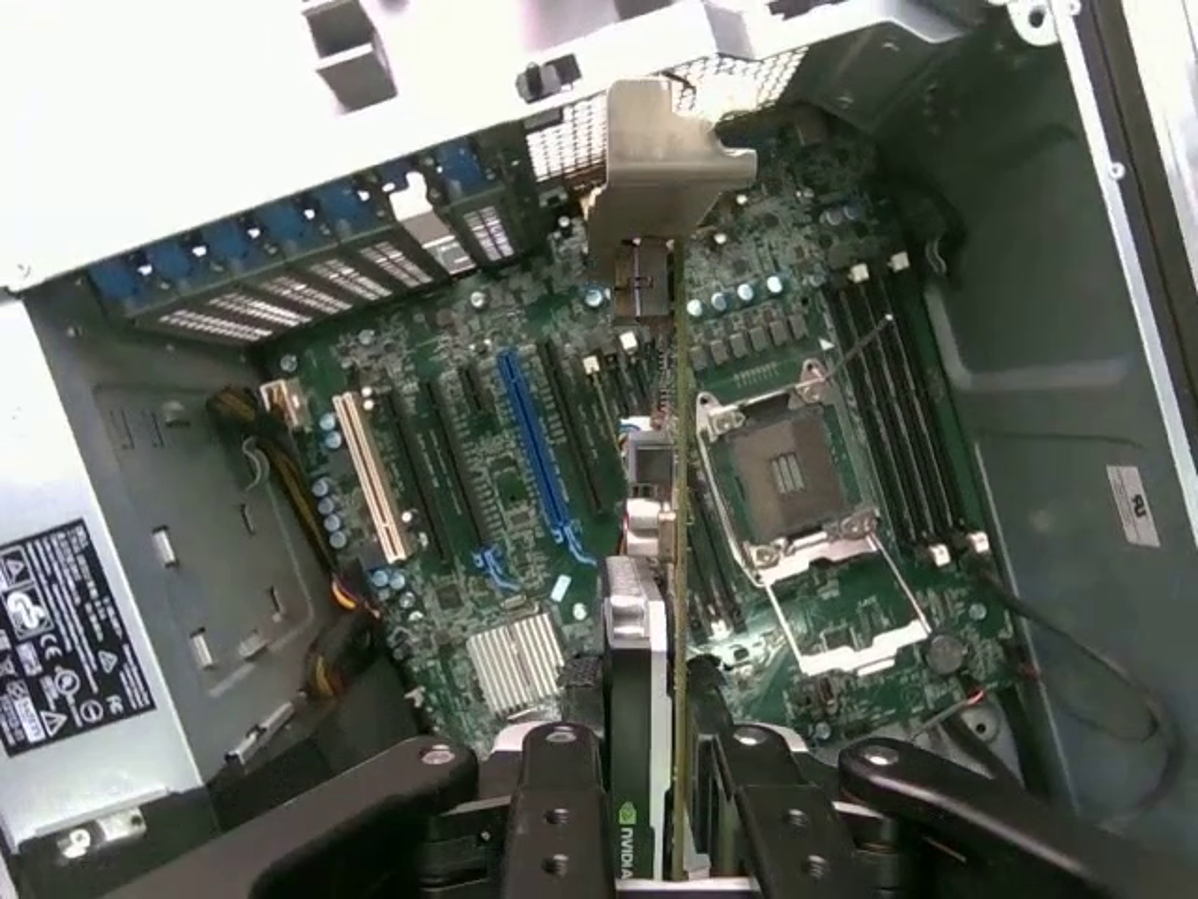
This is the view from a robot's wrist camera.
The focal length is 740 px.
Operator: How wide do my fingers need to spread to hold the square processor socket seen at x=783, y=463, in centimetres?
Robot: ~4.8 cm
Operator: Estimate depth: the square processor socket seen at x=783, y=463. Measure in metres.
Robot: ~0.374 m
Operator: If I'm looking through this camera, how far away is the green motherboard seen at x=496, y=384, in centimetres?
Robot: ~37.1 cm
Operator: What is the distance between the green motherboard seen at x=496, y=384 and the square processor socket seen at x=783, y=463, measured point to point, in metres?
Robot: ~0.150 m
